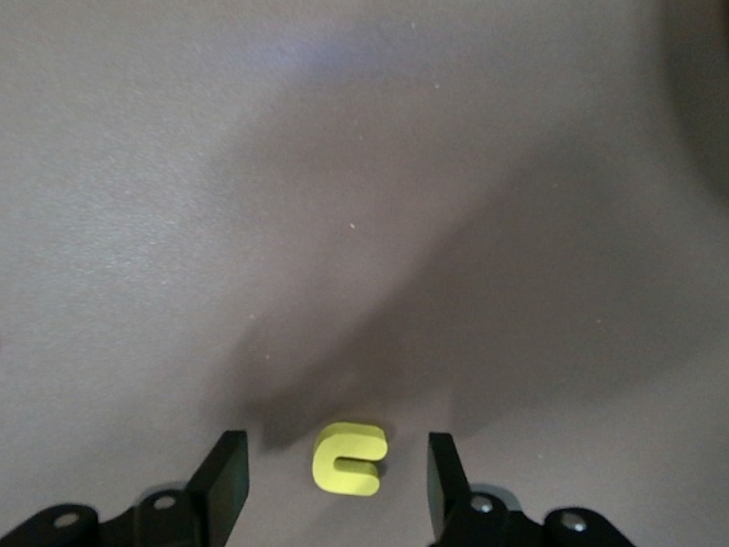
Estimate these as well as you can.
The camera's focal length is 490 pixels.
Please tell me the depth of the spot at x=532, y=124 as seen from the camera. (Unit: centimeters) 15 centimeters.
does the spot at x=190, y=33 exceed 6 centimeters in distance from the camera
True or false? True.
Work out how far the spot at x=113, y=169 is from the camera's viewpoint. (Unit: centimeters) 15 centimeters.
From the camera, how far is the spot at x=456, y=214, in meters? 0.16 meters.
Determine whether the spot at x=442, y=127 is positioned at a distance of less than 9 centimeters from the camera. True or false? False.
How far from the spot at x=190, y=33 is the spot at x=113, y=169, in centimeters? 5 centimeters.
